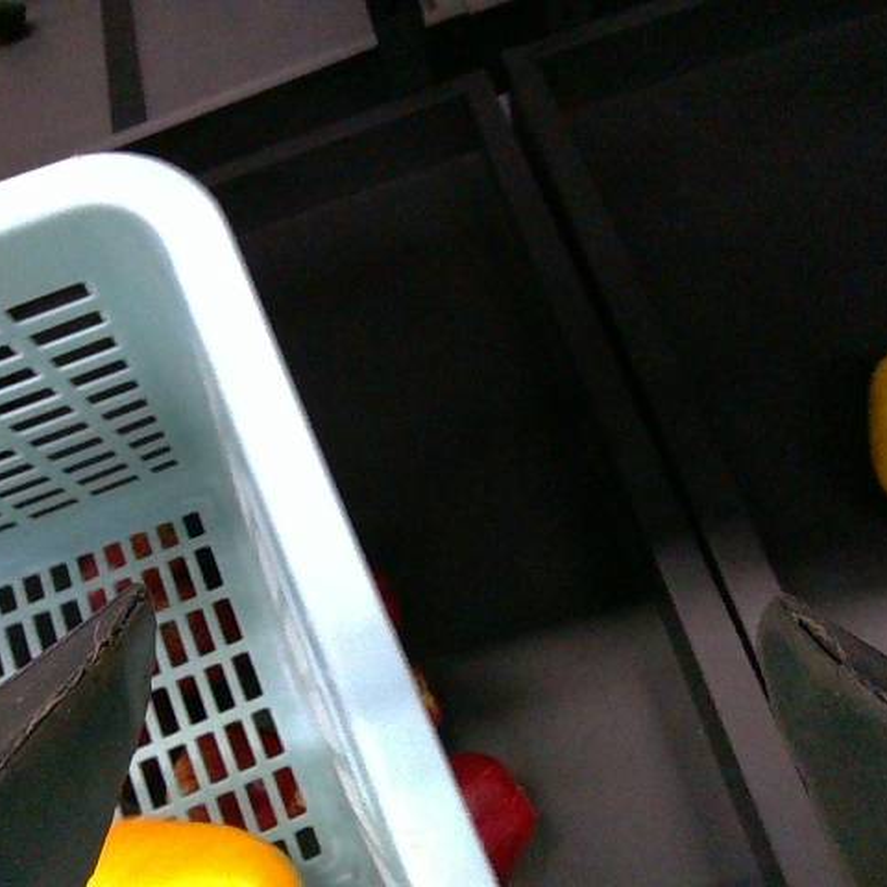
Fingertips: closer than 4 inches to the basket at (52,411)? no
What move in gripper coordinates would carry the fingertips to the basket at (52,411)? left by 5.3 inches, down by 2.0 inches, forward by 6.5 inches
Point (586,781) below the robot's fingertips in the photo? yes
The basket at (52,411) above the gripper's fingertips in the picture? yes
